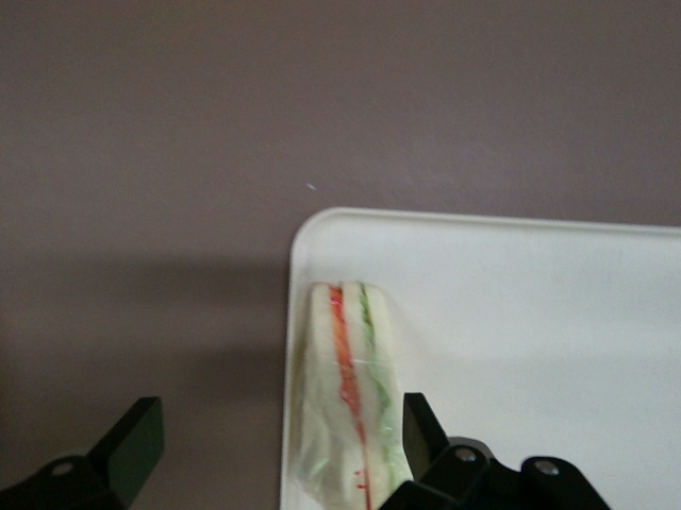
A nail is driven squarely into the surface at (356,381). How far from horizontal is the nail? approximately 53°
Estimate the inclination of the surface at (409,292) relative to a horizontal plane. approximately 1°
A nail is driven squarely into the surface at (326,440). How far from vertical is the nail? approximately 34°
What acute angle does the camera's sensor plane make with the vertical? approximately 86°
